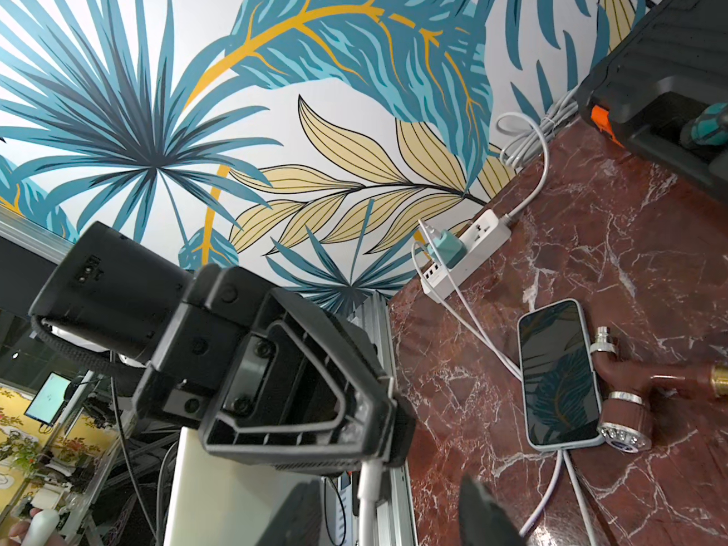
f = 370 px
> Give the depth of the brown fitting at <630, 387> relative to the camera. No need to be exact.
12 in
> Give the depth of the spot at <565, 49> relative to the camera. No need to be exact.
23 in
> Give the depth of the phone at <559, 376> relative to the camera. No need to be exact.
15 in
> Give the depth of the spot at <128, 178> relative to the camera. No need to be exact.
26 in
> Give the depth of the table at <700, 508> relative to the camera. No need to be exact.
10 in
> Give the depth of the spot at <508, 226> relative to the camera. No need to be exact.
22 in
